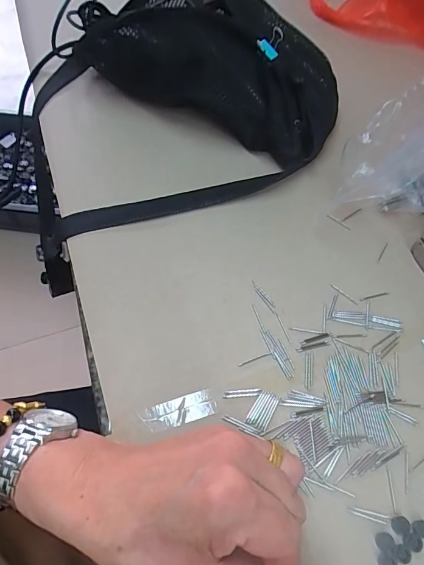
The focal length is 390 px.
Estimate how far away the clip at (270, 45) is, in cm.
34.0
